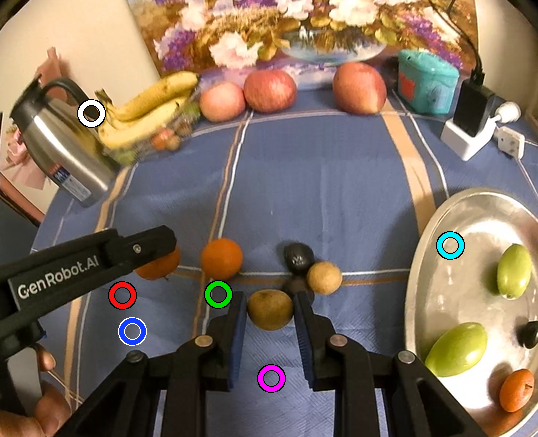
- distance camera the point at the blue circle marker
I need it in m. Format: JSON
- {"result_m": 0.189}
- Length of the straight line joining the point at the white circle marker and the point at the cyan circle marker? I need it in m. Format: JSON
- {"result_m": 0.506}
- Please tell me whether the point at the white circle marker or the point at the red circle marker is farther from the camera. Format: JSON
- {"result": "point at the white circle marker"}
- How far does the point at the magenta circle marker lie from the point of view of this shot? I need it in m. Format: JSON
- {"result_m": 0.144}
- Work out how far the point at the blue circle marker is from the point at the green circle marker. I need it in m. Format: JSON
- {"result_m": 0.113}
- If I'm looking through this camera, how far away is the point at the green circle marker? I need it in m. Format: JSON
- {"result_m": 0.192}
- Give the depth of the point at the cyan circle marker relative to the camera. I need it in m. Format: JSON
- {"result_m": 0.157}
